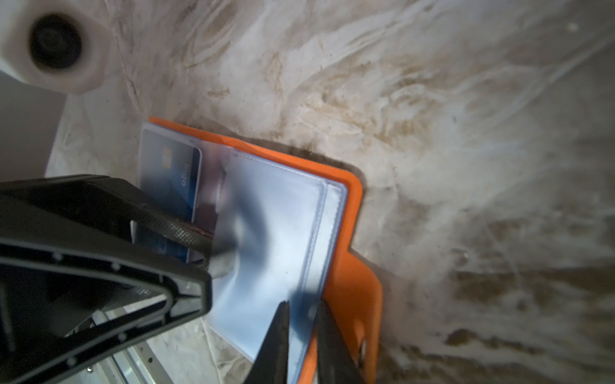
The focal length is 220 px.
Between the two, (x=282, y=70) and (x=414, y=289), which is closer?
(x=414, y=289)

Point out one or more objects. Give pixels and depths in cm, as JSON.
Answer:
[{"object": "orange cover", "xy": [353, 265], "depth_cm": 8.8}, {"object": "blue credit card", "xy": [173, 179], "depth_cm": 12.5}]

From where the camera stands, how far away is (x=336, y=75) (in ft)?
0.294

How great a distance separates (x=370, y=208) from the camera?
8.6cm

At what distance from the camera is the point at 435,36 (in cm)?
7.2

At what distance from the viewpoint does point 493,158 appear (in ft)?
0.220

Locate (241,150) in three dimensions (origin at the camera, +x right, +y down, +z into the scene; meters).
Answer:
(-0.032, -0.019, 0.111)

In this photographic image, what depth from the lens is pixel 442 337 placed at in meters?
0.076

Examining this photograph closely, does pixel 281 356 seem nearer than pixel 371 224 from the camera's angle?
Yes

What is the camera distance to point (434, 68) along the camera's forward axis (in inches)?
2.88

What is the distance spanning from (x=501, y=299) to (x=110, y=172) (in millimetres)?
275

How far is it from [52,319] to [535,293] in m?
0.170

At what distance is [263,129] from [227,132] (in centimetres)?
2.6

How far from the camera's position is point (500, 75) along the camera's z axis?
65 mm

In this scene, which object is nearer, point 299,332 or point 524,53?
point 524,53

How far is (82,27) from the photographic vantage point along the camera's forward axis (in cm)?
8.2

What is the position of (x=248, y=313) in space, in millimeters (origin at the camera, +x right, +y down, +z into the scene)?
(-28, 58, 109)

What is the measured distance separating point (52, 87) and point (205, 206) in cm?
7.2
